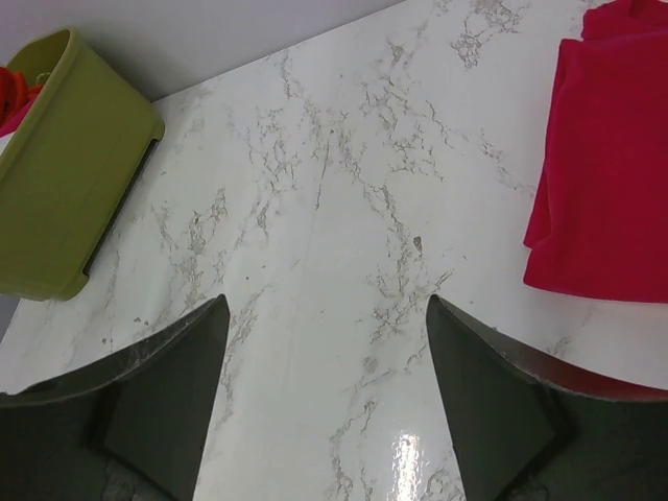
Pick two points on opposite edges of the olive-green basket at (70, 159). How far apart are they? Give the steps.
Physical size ~ 34.7 cm
Edges: (68, 297), (90, 48)
Apparent size = sqrt((90 - 68)**2 + (297 - 48)**2) = 250 px
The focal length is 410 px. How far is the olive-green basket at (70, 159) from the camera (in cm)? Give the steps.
Distance = focal length * physical size / apparent size = 410 * 34.7 / 250 = 56.9 cm
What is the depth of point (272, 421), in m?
0.34
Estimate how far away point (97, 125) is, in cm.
55.6
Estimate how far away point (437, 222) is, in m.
0.34
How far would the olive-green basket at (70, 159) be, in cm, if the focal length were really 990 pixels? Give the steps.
Distance = focal length * physical size / apparent size = 990 * 34.7 / 250 = 137.4 cm
